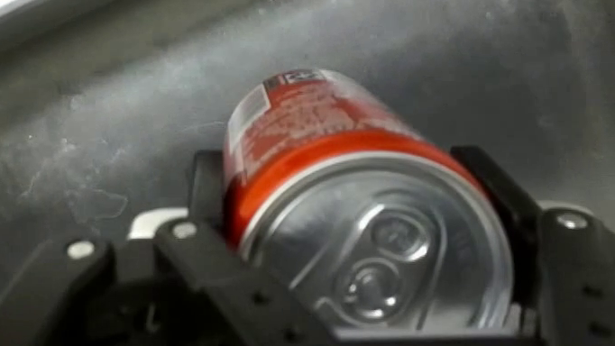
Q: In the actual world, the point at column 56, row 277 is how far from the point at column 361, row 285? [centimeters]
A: 6.5 cm
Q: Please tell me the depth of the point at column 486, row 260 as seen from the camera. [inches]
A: 5.7 in
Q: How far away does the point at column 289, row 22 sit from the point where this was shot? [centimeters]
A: 36.2 cm
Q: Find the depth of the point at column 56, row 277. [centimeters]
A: 10.6 cm
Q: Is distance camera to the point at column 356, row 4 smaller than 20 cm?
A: no
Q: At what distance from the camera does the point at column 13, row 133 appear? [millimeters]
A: 364 mm
